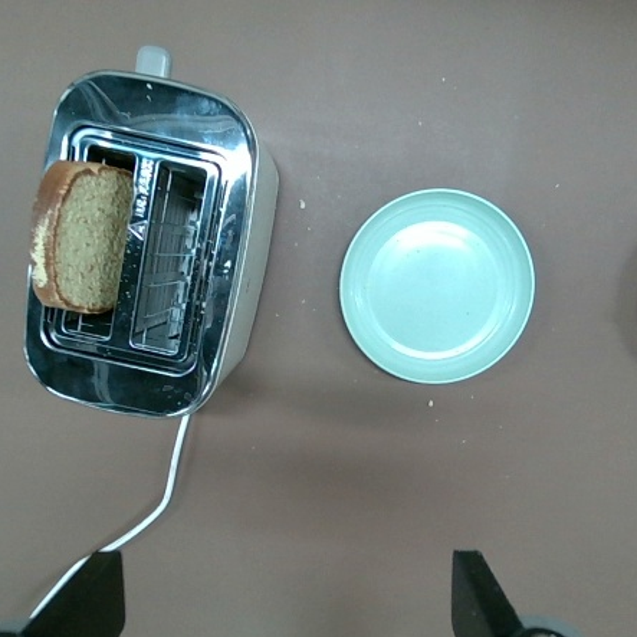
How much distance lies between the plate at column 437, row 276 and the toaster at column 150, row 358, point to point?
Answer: 31.0 cm.
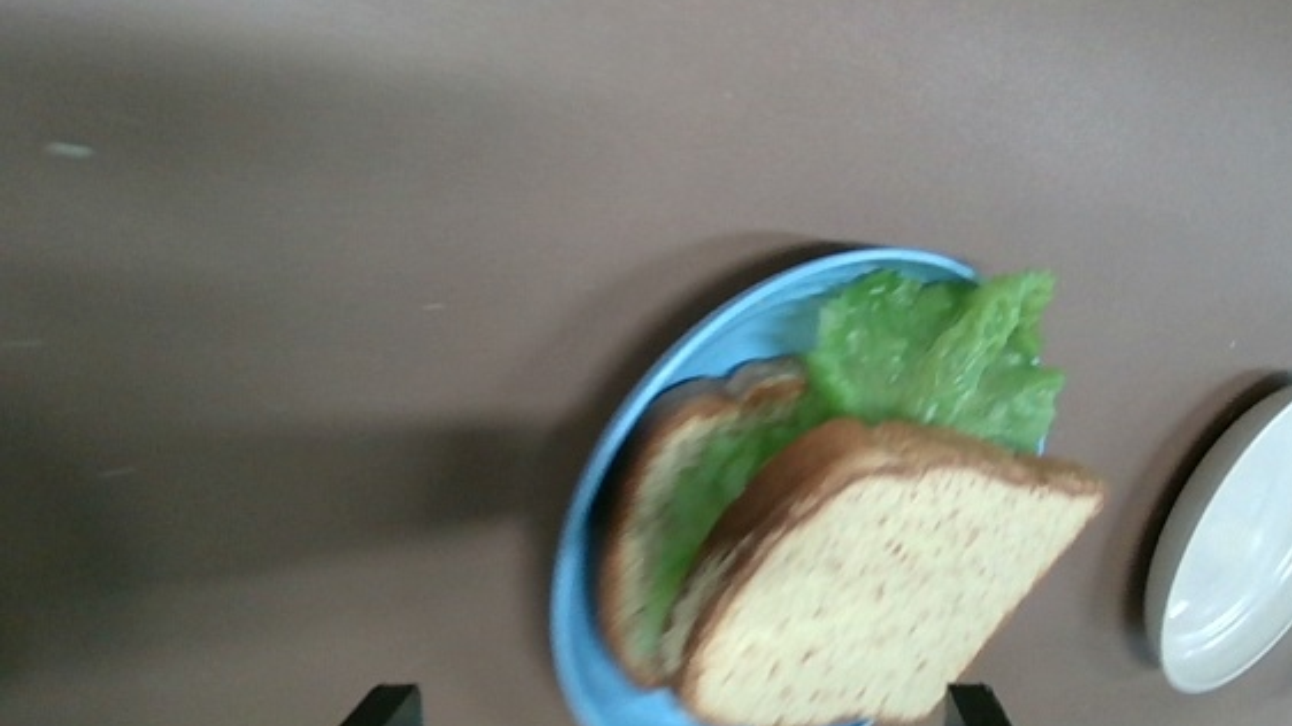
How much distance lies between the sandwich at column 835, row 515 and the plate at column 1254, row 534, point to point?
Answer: 42.2 cm.
